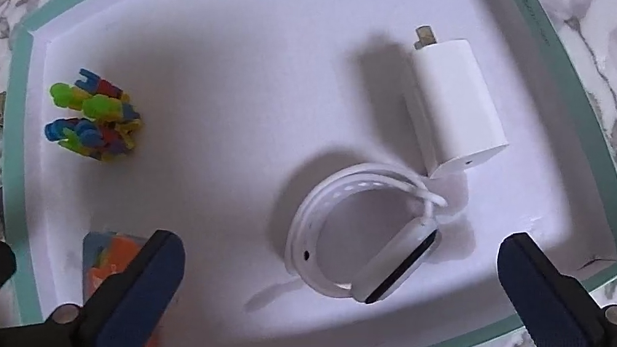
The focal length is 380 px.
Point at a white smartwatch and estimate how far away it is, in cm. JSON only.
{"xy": [408, 248], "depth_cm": 11.8}
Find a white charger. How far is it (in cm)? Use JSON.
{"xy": [459, 129], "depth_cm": 12.1}
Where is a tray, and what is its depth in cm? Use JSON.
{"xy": [257, 34], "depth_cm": 18.8}
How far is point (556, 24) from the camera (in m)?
0.175
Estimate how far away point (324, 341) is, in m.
0.143
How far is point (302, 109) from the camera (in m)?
0.174
